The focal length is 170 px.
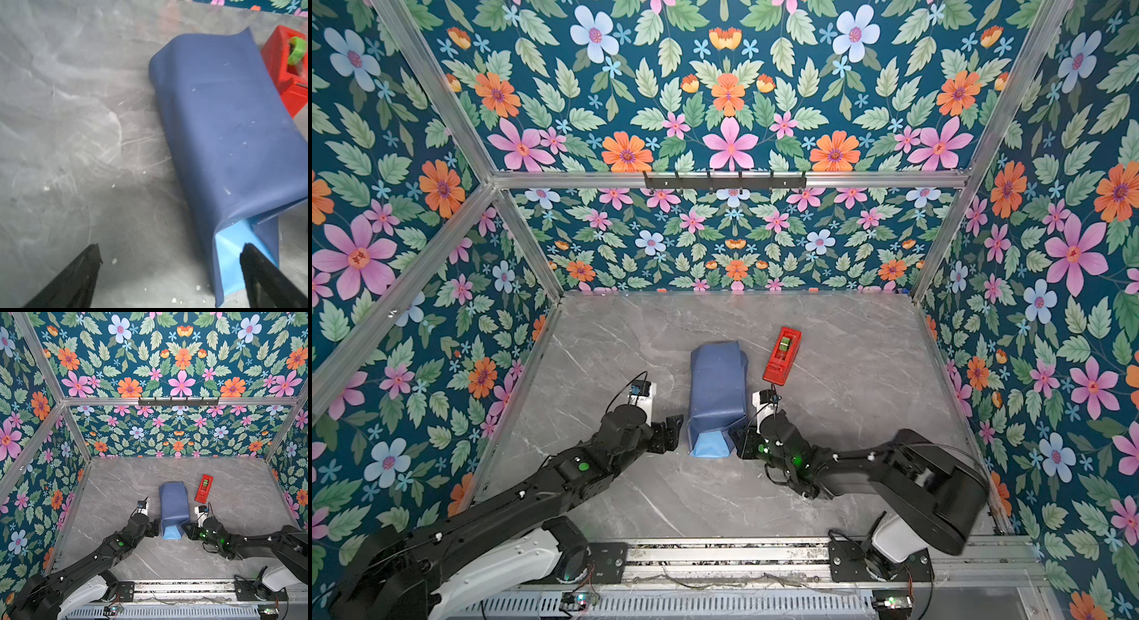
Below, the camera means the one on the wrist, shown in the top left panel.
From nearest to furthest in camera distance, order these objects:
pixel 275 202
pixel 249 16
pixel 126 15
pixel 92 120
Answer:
pixel 275 202, pixel 92 120, pixel 126 15, pixel 249 16

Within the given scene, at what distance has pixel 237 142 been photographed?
160mm

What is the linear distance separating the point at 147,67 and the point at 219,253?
0.932 feet

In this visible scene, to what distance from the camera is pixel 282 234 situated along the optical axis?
0.205 metres

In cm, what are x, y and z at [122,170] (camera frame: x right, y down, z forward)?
(-3.8, 2.0, 22.0)

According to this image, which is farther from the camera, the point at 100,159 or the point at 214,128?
the point at 100,159

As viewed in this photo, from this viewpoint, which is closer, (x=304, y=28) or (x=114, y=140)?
(x=114, y=140)

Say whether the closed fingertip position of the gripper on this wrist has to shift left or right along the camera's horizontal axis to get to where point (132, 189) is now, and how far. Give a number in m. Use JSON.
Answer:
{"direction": "left", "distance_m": 0.035}

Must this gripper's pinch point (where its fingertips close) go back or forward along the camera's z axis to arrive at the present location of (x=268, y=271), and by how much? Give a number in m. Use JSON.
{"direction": "back", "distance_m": 0.026}

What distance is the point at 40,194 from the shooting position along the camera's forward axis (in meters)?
0.201

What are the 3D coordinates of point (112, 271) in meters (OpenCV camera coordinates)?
(-0.040, 0.109, 0.176)

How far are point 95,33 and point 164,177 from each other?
276mm

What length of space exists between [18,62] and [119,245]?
0.280 meters

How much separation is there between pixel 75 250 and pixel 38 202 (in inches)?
2.49

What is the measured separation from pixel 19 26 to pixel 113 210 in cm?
32.2

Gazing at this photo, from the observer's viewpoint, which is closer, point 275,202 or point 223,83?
point 275,202

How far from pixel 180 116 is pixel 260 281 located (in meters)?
0.142

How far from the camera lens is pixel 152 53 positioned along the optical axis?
0.319 m

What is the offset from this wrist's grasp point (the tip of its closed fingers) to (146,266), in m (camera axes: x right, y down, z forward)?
(-0.017, 0.057, 0.087)

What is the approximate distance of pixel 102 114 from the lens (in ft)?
0.826

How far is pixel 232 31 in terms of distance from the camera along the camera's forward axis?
1.273ft

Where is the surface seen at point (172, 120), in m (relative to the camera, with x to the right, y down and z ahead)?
(0.022, -0.035, 0.198)

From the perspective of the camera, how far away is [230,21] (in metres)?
0.406

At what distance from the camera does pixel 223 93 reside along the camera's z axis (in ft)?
0.605

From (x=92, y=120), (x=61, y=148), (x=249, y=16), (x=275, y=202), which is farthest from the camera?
(x=249, y=16)

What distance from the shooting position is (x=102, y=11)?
35.1 centimetres

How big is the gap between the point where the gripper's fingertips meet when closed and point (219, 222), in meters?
0.059
